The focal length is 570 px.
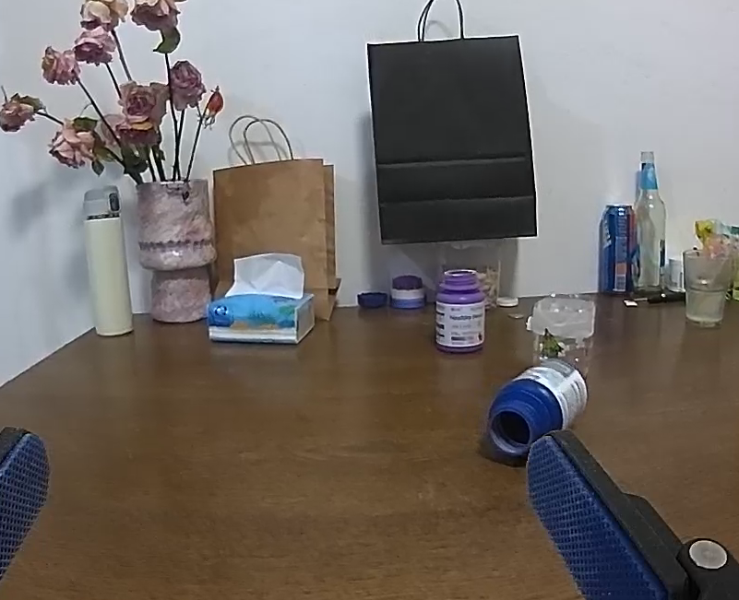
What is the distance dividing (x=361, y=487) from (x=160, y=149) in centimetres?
67.3

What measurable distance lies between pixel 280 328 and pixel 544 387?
1.460 feet

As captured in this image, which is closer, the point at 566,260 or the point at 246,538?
the point at 246,538

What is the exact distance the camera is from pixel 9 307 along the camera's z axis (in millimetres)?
1014

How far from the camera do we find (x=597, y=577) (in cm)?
8.4

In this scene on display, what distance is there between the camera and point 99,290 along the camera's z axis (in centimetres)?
82.3

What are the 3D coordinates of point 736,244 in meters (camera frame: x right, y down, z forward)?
(0.714, -0.092, 0.926)

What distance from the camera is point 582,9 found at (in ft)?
3.12

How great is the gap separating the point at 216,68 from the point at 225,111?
85 millimetres

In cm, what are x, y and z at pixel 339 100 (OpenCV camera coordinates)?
(-4.7, -35.6, 96.8)

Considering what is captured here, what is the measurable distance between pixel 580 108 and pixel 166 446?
92.7 centimetres

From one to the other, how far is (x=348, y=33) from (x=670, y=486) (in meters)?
0.88

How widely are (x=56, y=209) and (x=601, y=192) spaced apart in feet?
3.50

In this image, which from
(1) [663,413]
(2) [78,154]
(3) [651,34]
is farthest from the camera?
(3) [651,34]

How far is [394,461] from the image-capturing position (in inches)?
17.68

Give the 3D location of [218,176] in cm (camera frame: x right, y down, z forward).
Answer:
(-26.3, -21.8, 95.6)

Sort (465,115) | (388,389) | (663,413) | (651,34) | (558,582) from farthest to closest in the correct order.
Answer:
(651,34)
(465,115)
(388,389)
(663,413)
(558,582)

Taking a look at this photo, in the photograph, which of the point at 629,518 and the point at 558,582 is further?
the point at 558,582

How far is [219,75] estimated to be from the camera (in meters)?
0.95

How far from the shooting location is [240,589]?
0.952 feet

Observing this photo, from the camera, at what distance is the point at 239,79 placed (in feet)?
3.12

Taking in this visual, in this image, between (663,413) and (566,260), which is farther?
(566,260)

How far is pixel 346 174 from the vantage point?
1.00 m
